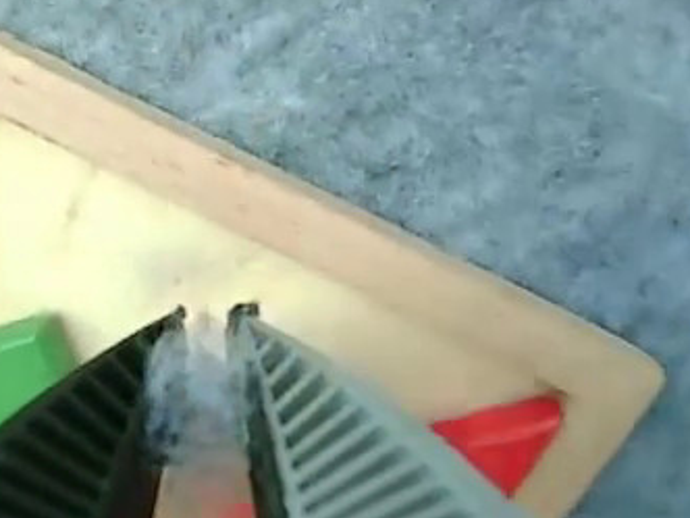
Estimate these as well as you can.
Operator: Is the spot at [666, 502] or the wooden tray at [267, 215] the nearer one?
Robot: the wooden tray at [267, 215]
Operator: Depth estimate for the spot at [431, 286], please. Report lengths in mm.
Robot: around 141 millimeters
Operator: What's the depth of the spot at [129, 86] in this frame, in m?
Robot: around 0.133 meters
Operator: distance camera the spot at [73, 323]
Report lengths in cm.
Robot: around 14.4 centimeters
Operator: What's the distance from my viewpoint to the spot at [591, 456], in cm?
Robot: around 15.0 centimeters
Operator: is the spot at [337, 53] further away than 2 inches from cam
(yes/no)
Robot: yes
